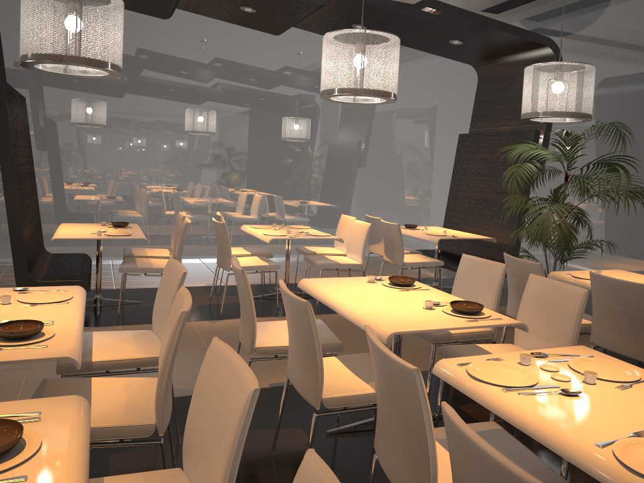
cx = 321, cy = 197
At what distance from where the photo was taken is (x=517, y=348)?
10.3ft

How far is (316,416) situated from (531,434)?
99cm

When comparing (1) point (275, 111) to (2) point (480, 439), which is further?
(1) point (275, 111)

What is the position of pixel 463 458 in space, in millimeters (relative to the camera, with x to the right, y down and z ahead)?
(318, 584, 1248)

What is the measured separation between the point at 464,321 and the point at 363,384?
1.92 ft

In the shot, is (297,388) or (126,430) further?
(297,388)

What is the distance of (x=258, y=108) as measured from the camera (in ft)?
26.5

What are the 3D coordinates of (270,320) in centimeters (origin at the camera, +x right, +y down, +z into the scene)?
(-47, 113, 511)

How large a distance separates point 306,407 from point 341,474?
0.72m

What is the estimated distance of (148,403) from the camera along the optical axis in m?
2.20

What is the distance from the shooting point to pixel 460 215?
23.7 feet

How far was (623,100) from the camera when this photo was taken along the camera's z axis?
675cm

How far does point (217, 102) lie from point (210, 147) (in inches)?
25.1

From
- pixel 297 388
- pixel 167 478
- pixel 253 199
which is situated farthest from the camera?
pixel 253 199

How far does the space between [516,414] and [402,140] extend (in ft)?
24.7

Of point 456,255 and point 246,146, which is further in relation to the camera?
point 246,146

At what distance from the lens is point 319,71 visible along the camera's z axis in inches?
331

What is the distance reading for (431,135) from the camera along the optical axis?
30.2ft

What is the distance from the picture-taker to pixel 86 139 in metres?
7.26

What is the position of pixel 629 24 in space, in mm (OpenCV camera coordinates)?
(3709, -2095, 6712)

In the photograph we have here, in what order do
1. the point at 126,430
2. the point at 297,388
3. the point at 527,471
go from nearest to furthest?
the point at 527,471 → the point at 126,430 → the point at 297,388

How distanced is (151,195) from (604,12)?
6373 millimetres

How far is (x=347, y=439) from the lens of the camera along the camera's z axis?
115 inches
